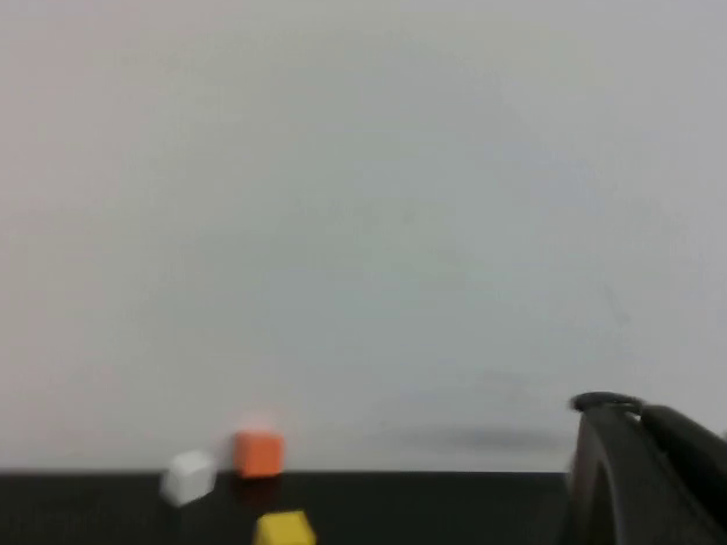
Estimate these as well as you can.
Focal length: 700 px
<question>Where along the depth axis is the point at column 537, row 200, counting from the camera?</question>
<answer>about 27 inches</answer>
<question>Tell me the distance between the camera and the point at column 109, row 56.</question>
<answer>about 21 inches</answer>
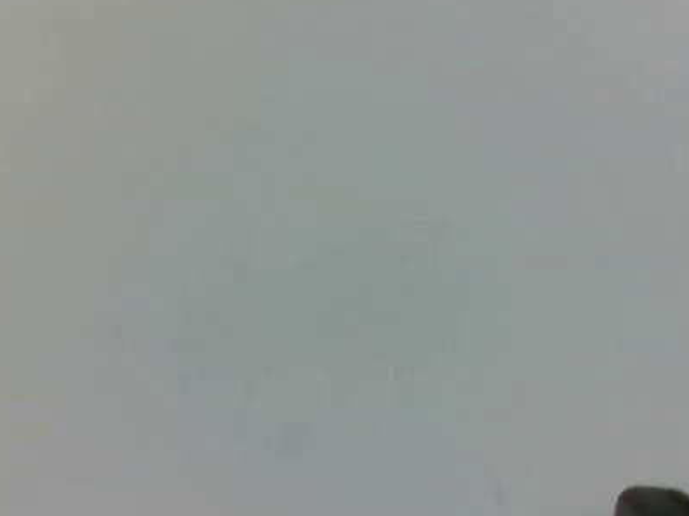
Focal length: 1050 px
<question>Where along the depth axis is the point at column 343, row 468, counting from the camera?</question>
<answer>about 18 inches</answer>
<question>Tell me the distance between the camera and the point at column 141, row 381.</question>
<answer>about 17 inches</answer>
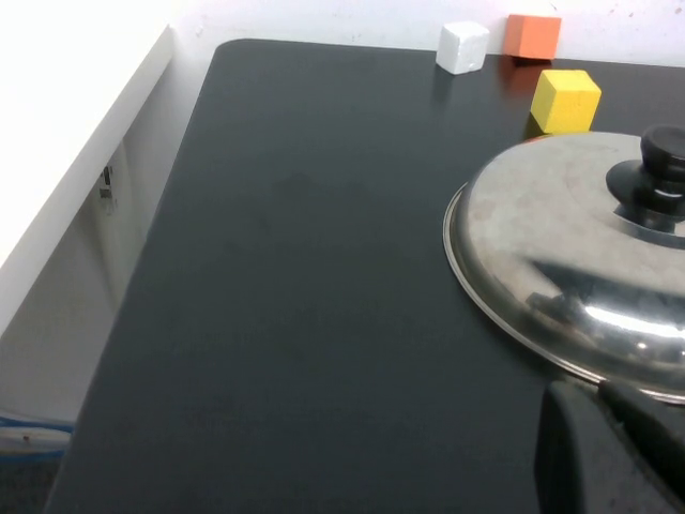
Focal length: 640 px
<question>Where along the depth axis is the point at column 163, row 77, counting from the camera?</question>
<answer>about 26 inches</answer>
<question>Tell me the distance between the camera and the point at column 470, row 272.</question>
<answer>about 14 inches</answer>
